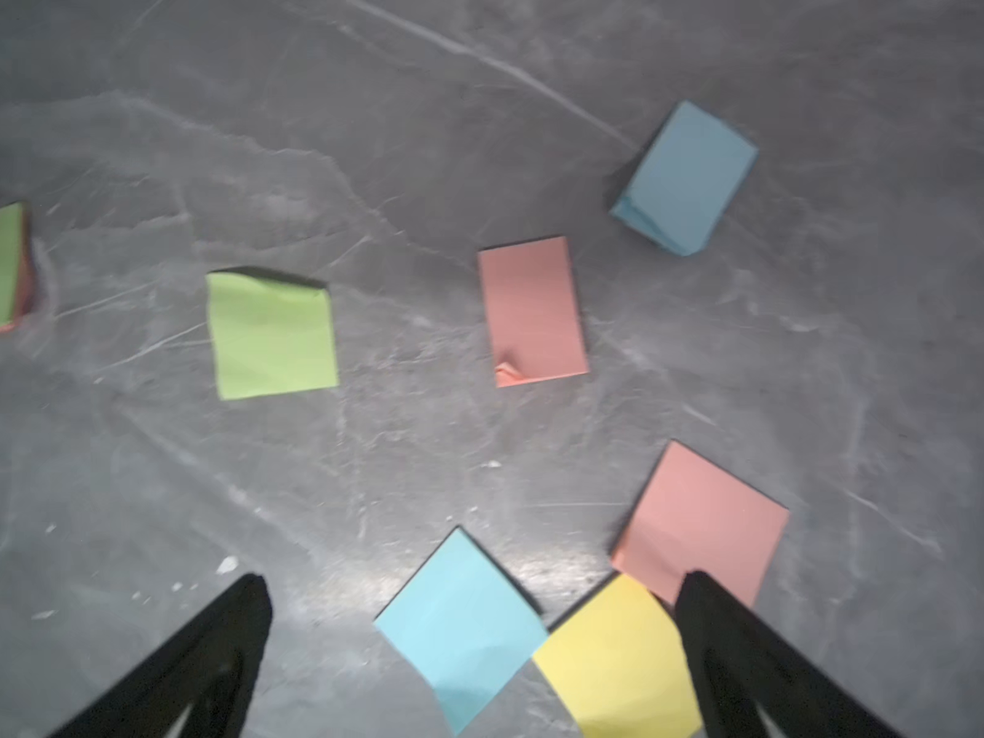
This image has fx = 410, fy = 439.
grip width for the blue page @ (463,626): 8 cm
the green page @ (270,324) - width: 8 cm
